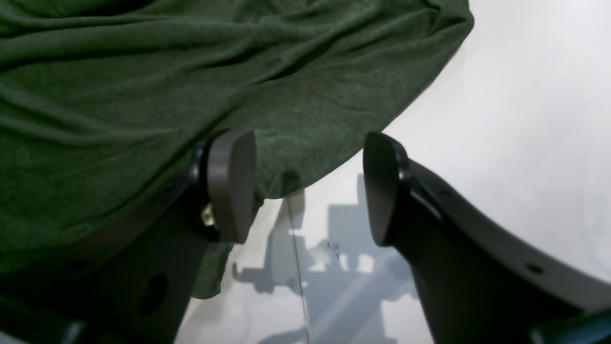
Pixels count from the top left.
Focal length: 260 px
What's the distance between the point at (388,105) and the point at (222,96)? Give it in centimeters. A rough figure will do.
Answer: Around 14 centimeters, point to point.
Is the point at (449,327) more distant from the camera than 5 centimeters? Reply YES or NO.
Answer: YES
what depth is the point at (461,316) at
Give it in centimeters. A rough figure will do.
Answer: Looks like 6 centimeters.
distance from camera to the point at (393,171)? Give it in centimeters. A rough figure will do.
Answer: The camera is 9 centimeters from the point at (393,171).
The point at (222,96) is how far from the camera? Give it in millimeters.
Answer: About 218 millimeters from the camera.
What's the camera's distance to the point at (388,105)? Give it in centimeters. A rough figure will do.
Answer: About 21 centimeters.
